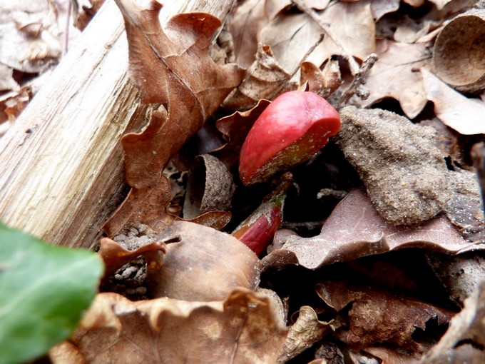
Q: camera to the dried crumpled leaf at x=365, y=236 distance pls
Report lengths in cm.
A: 13
